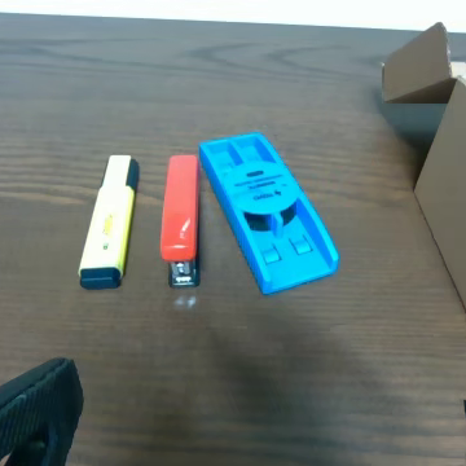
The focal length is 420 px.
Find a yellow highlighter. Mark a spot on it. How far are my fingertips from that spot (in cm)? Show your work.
Where the fingertips would meet: pixel (266, 382), depth ~ 9.5 cm
Yellow highlighter: pixel (100, 271), depth ~ 25.4 cm
Ahead = object depth - fingertip depth = 25.4 - 9.5 = 15.9 cm
Right of the fingertips ~ -10.3 cm
Down from the fingertips ~ -1.1 cm
Straight-line distance = sqrt(ahead**2 + right**2 + down**2) = sqrt(15.9**2 + (-10.3)**2 + (-1.1)**2) = 19.0 cm
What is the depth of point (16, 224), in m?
0.295
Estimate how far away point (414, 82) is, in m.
0.326
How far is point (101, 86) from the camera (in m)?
0.425
